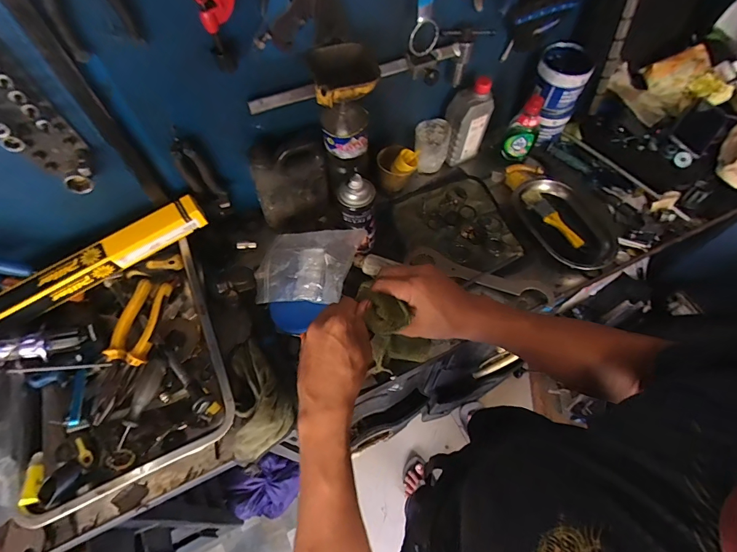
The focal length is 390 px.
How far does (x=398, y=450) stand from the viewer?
4.395ft

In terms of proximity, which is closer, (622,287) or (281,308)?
(281,308)

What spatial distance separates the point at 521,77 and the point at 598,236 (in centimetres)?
35.7

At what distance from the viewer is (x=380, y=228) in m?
0.763

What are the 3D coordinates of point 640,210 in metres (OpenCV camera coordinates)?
(0.544, -0.131, 0.775)

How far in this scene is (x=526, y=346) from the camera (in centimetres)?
44.4

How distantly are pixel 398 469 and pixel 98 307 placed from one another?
3.474 ft

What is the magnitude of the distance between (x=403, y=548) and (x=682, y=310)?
117.1 cm

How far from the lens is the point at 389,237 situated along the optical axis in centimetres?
76.6

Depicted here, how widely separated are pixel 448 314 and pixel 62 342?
1.901 ft

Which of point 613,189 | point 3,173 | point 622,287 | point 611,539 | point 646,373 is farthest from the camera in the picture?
point 622,287

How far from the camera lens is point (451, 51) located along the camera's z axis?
65.8cm

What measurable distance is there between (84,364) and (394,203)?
0.598 m

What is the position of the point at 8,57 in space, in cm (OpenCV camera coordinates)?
(-39.3, -23.9, 42.3)

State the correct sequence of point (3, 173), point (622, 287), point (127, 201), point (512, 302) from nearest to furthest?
point (3, 173) → point (127, 201) → point (512, 302) → point (622, 287)

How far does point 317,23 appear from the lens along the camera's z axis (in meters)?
0.529

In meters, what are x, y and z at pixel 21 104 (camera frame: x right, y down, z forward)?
(-0.392, -0.194, 0.438)

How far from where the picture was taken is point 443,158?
81.3 centimetres

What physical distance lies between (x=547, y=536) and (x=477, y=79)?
0.719 meters

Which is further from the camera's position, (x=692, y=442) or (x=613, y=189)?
(x=613, y=189)

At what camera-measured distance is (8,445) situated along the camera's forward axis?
0.526 m

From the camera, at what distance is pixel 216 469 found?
1.889 feet

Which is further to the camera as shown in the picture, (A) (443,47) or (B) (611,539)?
(A) (443,47)
